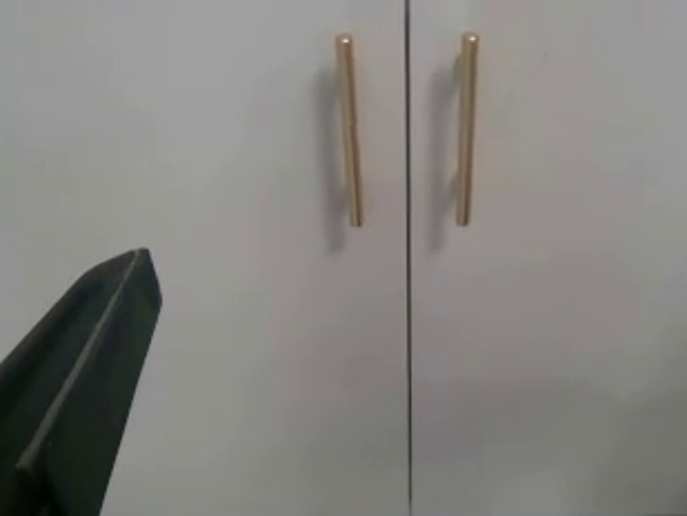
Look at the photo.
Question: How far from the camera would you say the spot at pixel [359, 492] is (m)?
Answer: Roughly 0.812 meters.

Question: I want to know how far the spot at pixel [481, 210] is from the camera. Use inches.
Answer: Approximately 22.3 inches.

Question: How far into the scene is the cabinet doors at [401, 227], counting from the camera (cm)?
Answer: Around 57.9 centimeters.

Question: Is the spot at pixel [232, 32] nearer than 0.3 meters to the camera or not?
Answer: Nope

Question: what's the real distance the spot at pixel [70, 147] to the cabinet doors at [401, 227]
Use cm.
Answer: Looks like 25.5 centimeters.

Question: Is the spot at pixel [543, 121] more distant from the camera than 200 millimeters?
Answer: Yep

